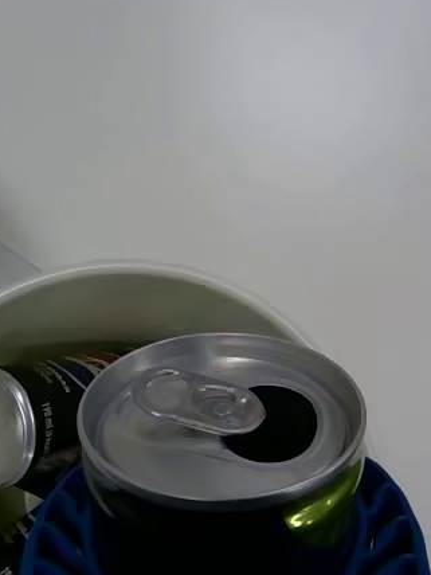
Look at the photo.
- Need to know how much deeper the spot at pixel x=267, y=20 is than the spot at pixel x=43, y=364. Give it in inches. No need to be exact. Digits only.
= 12
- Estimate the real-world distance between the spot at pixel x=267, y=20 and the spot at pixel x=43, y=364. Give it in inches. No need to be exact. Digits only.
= 18
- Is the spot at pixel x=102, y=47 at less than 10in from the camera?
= no
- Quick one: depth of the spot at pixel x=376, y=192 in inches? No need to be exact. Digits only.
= 20
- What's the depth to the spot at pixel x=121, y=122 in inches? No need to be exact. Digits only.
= 19
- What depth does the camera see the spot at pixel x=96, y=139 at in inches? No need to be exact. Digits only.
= 19
